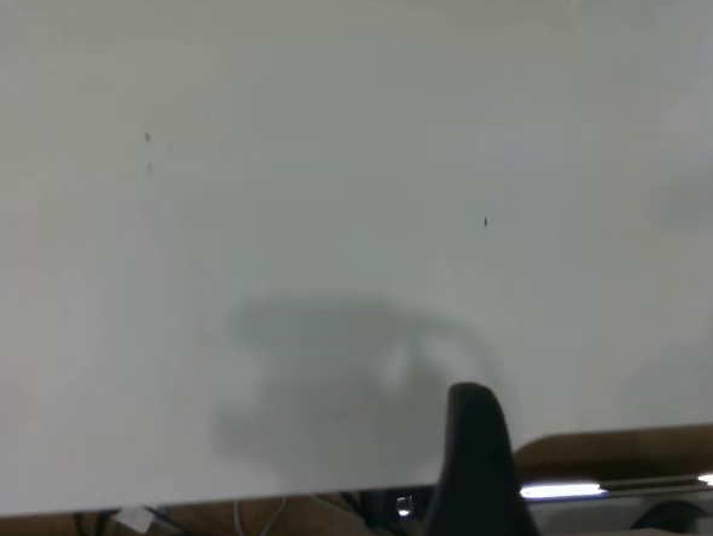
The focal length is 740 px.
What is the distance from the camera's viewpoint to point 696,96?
460mm

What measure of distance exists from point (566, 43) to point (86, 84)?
11.80 inches

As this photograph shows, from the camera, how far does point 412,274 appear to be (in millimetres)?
455

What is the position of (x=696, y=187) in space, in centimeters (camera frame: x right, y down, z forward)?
(20.6, -4.9, 45.6)

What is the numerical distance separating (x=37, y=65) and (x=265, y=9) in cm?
14.7

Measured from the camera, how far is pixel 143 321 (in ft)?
1.501

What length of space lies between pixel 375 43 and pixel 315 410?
231 millimetres

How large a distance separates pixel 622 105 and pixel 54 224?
0.358 metres

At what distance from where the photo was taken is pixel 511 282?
0.454 metres

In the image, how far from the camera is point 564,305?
45.2 cm

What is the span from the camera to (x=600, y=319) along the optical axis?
17.74 inches

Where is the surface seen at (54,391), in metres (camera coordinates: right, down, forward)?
(-0.184, 0.075, 0.456)

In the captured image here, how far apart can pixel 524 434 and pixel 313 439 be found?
0.413ft

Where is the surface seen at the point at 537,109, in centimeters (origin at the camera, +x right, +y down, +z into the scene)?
(11.2, -9.8, 46.2)

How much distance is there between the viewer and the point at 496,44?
18.33 inches

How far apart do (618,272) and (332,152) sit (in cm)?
19.0

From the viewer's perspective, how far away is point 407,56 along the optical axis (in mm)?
466

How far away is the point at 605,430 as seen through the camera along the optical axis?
0.447 meters
